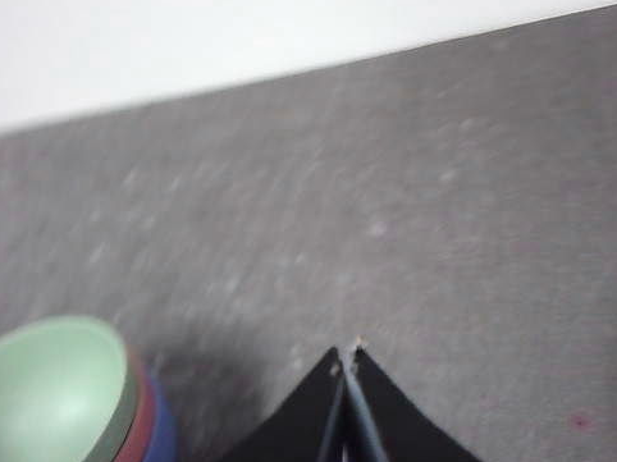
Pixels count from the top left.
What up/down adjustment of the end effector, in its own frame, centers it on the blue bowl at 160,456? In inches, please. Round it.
down 7 inches

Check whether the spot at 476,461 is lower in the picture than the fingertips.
yes

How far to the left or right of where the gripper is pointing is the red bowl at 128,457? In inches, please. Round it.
left 5 inches

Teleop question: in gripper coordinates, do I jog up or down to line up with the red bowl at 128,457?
down

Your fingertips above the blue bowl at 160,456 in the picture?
yes

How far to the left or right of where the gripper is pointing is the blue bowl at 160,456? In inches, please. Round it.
left 4 inches

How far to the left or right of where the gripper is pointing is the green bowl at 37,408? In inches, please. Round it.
left 8 inches

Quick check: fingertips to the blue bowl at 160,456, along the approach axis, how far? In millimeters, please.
170 millimeters

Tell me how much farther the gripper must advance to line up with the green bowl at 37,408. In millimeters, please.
225 millimeters

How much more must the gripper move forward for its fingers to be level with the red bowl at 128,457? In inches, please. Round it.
6 inches

